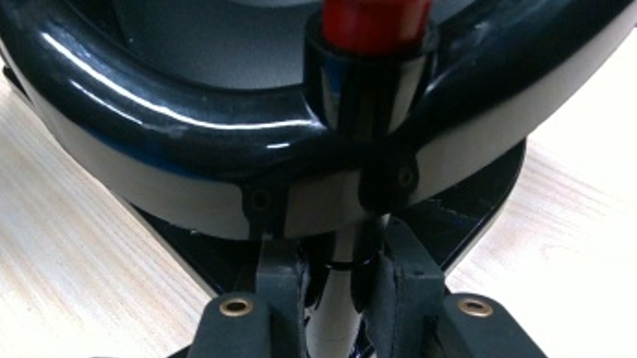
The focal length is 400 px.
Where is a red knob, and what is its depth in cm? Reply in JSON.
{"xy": [373, 21], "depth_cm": 4.1}
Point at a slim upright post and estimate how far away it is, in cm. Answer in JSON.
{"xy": [336, 314], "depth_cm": 8.8}
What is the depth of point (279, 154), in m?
0.052
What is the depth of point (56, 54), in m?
0.054
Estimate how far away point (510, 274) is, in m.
0.162
